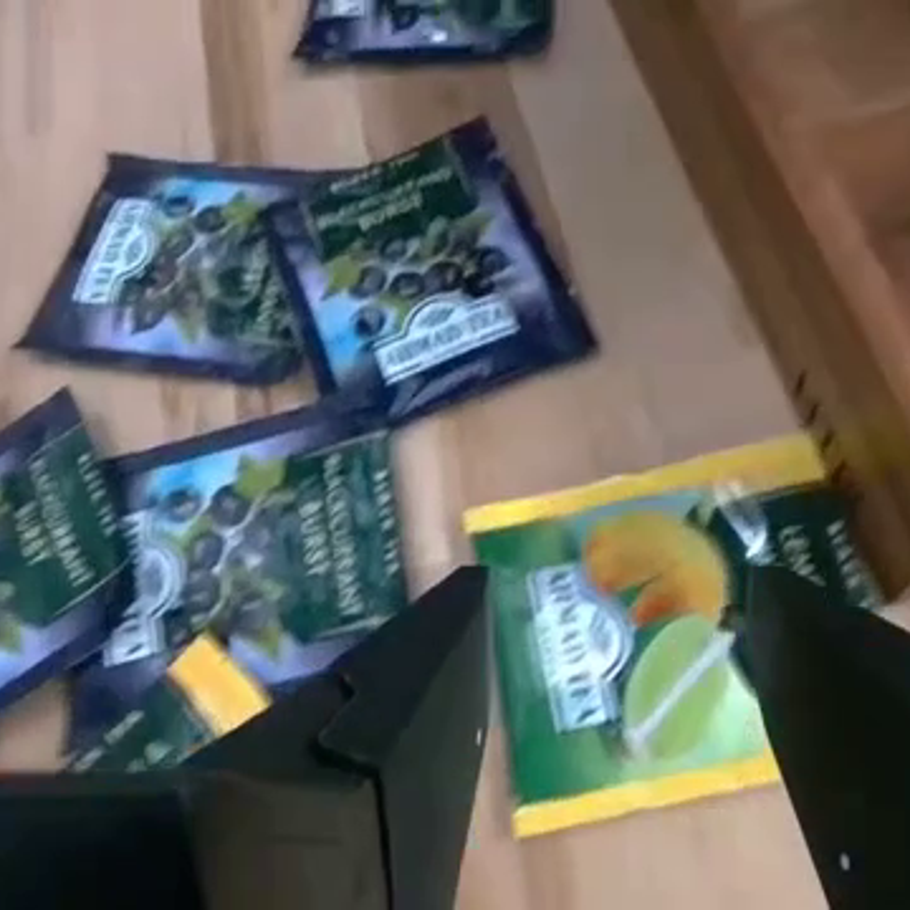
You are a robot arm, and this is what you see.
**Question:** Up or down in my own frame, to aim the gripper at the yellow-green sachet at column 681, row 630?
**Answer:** It's down in the gripper's frame.

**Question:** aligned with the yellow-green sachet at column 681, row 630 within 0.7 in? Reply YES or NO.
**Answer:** NO

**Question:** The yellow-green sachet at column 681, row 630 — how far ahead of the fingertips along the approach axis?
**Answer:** Looks like 0.045 m.

